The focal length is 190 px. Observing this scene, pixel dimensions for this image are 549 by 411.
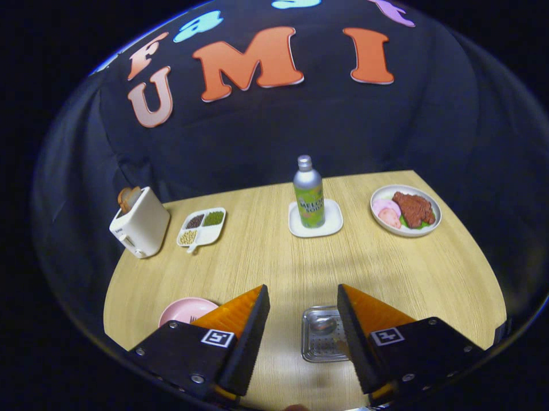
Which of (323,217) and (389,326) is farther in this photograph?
(323,217)

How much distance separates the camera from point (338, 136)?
581 millimetres

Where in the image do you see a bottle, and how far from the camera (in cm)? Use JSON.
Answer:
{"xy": [309, 193], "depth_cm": 38.7}

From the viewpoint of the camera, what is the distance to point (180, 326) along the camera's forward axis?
2.59 inches

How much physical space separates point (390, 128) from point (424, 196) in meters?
0.31

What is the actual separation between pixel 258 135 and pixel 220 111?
0.18m

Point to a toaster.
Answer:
(142,228)

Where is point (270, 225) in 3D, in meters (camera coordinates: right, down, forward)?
(-0.013, 0.063, 0.512)

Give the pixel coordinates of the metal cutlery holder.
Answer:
(321, 342)

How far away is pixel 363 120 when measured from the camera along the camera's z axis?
522 mm

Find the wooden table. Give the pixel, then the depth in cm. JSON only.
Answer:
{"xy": [275, 262], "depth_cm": 40.3}

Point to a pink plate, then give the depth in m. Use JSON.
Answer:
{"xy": [180, 311], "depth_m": 0.315}

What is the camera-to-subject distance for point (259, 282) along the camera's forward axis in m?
0.37

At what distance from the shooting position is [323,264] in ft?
1.20

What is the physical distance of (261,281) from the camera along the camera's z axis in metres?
0.37

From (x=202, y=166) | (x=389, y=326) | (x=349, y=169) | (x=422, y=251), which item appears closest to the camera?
(x=389, y=326)

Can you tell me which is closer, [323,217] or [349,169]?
[323,217]

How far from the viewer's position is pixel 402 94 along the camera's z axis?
0.42m

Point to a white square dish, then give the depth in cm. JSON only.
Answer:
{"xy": [332, 225], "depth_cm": 44.8}

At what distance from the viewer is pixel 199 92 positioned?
516 mm

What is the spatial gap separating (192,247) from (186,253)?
0.04 meters

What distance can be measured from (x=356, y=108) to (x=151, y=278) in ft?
2.93

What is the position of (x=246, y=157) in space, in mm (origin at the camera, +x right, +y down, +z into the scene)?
(-111, -210, 698)
